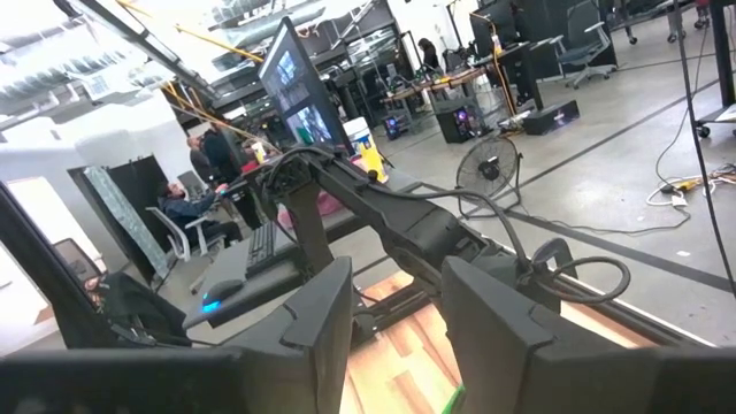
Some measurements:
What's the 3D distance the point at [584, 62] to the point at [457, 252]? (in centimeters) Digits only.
608.8
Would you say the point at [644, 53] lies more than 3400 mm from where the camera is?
Yes
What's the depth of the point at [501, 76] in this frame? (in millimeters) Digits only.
4538
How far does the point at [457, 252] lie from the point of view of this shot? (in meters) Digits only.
0.402
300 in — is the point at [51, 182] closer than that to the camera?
Yes
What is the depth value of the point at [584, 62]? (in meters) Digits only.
5.235
